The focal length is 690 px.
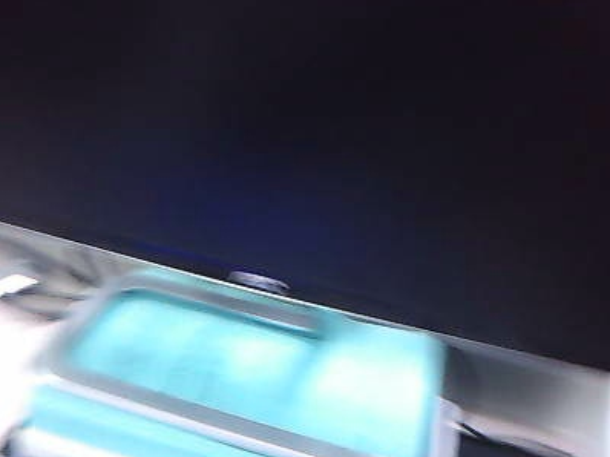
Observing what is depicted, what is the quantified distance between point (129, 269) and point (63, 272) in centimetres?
9.9

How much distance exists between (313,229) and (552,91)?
14.4 cm

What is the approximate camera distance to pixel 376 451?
0.437 metres

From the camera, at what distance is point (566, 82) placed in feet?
1.124

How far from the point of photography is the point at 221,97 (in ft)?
1.254

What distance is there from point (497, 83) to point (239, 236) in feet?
0.549

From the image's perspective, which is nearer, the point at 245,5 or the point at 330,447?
the point at 245,5

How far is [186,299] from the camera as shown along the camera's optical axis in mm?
548

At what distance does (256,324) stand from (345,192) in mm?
182

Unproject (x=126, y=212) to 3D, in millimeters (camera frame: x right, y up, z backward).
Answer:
(-112, 10, -429)

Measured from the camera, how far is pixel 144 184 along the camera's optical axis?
1.369 ft

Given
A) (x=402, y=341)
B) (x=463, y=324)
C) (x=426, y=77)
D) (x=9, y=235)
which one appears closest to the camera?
(x=426, y=77)

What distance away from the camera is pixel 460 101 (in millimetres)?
357

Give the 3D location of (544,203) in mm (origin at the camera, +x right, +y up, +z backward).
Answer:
(123, 13, -372)

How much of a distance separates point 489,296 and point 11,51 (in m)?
0.309

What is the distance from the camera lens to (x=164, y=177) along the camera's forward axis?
412 mm

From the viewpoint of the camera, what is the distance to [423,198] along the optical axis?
384mm

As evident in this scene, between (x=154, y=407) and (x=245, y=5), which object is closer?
(x=245, y=5)

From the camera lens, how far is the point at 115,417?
1.411 ft

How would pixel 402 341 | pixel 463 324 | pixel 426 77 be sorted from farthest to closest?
pixel 402 341
pixel 463 324
pixel 426 77

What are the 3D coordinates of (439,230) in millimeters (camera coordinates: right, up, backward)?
(73, -1, -391)

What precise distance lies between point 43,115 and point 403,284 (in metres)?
0.237

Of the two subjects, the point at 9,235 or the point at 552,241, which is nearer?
the point at 552,241
